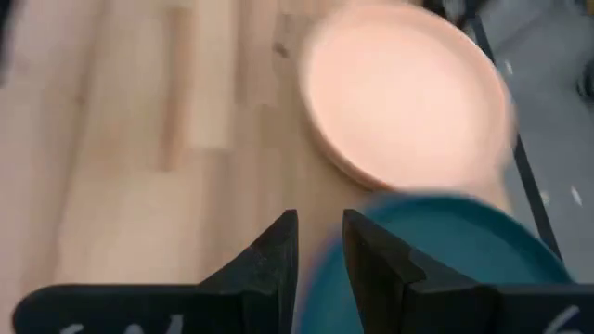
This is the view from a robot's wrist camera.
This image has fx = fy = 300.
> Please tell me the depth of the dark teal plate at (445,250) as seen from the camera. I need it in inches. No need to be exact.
The depth is 8 inches.
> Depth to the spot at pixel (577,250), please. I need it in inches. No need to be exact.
Depth: 50 inches.
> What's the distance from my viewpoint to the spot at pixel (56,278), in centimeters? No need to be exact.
About 24 centimeters.
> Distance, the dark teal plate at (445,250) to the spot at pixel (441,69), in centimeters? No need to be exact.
I get 17 centimeters.
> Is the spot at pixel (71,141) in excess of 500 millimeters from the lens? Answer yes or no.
no
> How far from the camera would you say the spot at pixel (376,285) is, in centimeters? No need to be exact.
Approximately 7 centimeters.
